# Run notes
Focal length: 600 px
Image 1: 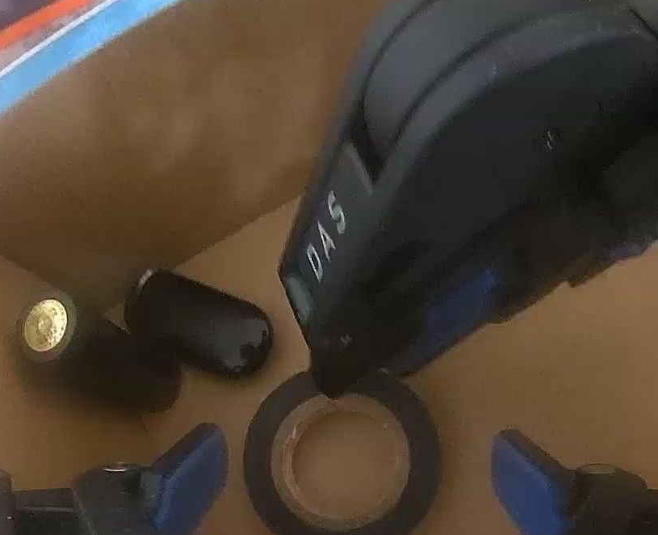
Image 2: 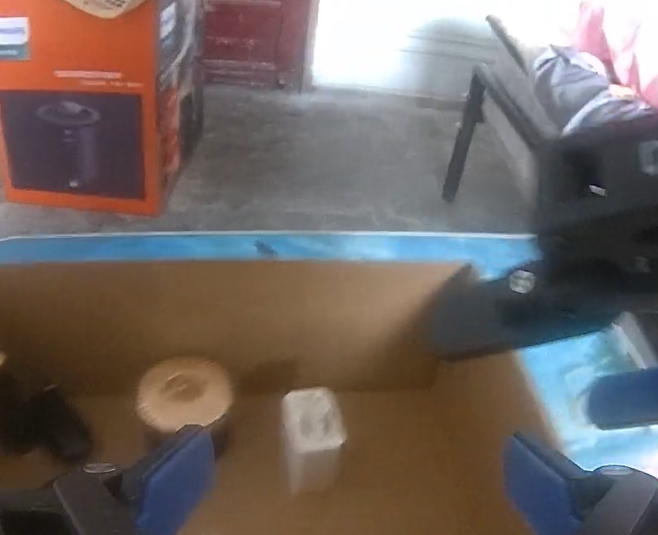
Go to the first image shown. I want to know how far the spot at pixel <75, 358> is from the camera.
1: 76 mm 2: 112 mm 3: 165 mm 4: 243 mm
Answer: 3: 165 mm
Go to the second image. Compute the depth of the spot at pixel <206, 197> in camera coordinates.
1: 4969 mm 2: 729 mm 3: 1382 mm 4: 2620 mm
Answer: 3: 1382 mm
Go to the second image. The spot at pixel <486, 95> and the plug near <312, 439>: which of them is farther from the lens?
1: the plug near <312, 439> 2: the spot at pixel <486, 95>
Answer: 2: the spot at pixel <486, 95>
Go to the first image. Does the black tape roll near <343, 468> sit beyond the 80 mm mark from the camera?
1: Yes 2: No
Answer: 1: Yes
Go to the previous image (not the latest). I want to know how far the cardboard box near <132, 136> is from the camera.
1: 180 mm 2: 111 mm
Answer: 1: 180 mm
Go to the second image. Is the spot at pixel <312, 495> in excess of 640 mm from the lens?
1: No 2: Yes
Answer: 1: No
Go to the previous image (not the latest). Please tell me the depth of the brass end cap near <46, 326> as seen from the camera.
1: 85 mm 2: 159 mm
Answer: 2: 159 mm
